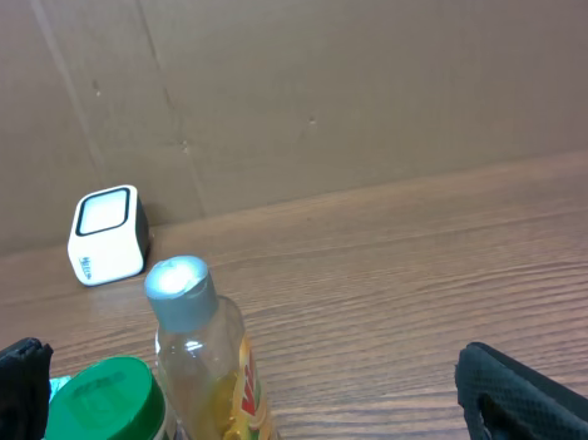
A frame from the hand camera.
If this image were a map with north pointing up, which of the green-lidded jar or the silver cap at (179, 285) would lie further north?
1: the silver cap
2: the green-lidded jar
1: the silver cap
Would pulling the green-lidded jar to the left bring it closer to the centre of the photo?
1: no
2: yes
1: no
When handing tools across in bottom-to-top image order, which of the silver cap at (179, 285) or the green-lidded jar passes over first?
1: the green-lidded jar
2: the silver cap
1: the green-lidded jar
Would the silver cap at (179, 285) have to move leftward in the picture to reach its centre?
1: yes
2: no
2: no
